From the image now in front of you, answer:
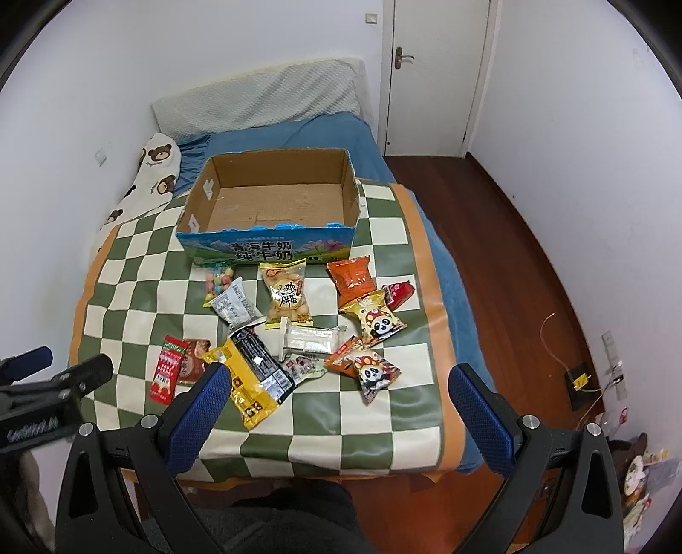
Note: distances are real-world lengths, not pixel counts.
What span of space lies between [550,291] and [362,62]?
2.01m

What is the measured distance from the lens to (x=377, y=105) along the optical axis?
1.64m

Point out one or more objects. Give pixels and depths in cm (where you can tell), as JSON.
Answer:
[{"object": "bear-print pillow", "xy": [154, 171], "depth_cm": 116.7}, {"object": "grey padded headboard", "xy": [260, 98], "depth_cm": 140.2}, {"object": "white interior door", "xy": [431, 73], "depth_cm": 139.6}, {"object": "green-and-cream checkered mat", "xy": [375, 431], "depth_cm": 35.4}, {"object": "wall socket", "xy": [614, 362]}, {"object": "bed", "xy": [371, 141], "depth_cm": 138.6}]

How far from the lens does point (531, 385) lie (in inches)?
41.13

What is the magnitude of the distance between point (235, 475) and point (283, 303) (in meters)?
0.33

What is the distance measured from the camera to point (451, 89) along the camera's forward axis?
1510mm

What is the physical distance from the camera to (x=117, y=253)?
20.05 inches

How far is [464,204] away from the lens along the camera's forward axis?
1.74 m

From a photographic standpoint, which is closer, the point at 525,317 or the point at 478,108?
the point at 525,317

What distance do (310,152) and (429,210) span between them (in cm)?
135.8

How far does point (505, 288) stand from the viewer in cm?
136.0

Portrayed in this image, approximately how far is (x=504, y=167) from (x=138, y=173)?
2.64m

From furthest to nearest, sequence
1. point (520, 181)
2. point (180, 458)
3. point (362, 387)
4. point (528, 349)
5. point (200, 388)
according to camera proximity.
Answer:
point (520, 181), point (528, 349), point (362, 387), point (200, 388), point (180, 458)

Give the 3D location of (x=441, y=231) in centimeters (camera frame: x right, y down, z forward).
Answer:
(66.0, -36.7, 159.2)

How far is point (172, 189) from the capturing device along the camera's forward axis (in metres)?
1.20

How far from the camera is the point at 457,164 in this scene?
6.693 feet

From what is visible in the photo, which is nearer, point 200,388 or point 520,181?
point 200,388

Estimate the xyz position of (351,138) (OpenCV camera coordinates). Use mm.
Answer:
(66, -892, 1386)
